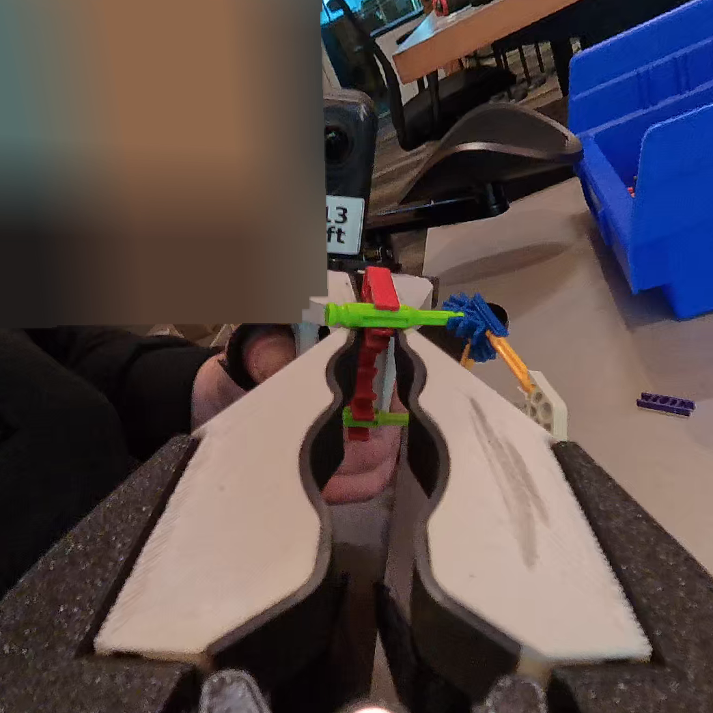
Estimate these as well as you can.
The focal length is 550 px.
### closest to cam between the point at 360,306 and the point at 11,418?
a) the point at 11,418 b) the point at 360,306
b

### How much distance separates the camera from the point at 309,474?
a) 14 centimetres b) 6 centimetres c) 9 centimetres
c

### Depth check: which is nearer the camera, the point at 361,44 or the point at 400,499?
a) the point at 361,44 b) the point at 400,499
b

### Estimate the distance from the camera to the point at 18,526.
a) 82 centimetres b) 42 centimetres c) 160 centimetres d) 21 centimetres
d

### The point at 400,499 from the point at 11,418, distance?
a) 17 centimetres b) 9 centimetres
a

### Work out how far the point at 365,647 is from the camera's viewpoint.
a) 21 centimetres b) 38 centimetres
a

